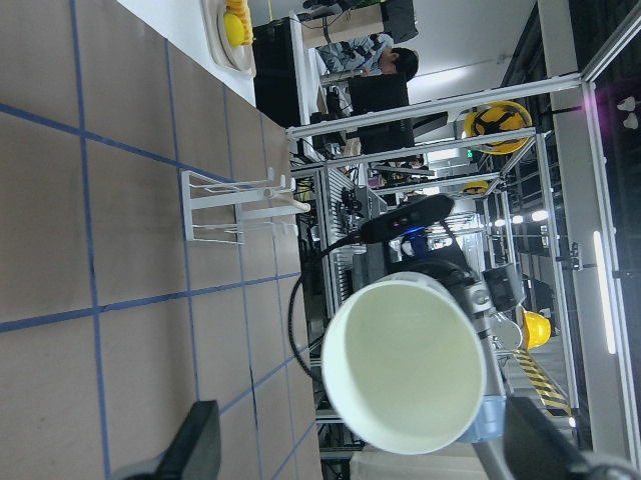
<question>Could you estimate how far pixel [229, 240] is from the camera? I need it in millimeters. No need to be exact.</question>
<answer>Roughly 1101mm</answer>
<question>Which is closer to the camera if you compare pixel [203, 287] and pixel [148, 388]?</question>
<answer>Pixel [148, 388]</answer>
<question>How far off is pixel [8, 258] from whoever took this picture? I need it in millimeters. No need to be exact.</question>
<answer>Roughly 539mm</answer>
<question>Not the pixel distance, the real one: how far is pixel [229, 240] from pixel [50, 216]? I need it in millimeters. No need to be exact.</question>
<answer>Roughly 515mm</answer>
